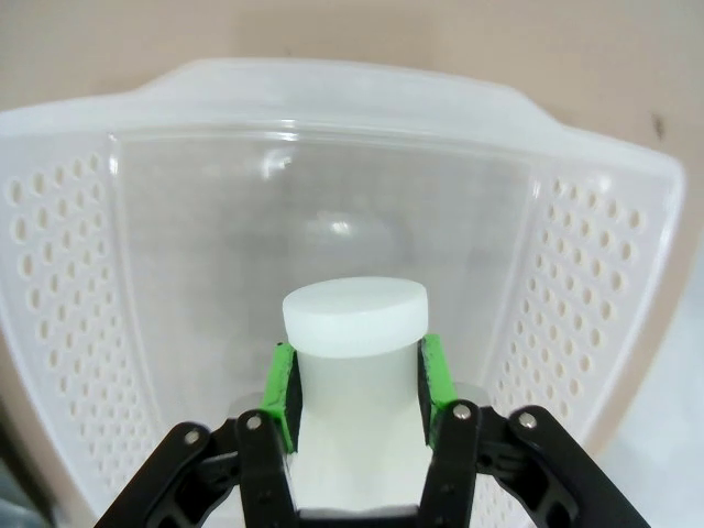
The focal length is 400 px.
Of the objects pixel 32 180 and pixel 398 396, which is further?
pixel 398 396

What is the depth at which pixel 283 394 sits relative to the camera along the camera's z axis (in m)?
0.119

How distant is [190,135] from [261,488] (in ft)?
0.428

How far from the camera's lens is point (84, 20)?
0.116 metres

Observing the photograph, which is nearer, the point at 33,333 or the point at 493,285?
the point at 33,333

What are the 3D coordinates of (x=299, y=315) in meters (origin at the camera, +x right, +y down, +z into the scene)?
(-0.018, 0.014, 0.131)

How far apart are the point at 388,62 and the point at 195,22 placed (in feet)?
0.261

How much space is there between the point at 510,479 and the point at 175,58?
0.612 ft

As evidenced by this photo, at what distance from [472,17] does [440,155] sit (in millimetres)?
63

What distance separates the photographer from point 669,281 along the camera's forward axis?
0.208 m

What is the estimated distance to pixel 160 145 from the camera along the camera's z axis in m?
0.144

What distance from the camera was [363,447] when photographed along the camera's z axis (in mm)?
135

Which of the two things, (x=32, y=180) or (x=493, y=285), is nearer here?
(x=32, y=180)

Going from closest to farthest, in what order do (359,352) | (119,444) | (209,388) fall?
(359,352) < (119,444) < (209,388)

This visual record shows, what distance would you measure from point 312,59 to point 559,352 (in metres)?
0.159

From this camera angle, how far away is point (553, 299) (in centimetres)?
16.3

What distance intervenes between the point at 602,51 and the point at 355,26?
0.398 feet

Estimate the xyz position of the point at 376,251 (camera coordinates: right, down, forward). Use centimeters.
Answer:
(1.0, -1.0, 17.7)

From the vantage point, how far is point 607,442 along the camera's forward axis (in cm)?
27.2

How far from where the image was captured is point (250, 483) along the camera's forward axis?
3.16 inches

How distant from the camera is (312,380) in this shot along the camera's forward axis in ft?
0.441

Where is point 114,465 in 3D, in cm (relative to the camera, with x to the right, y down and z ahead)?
(-11.1, 8.9, 14.7)

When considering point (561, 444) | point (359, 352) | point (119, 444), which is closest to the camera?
point (561, 444)
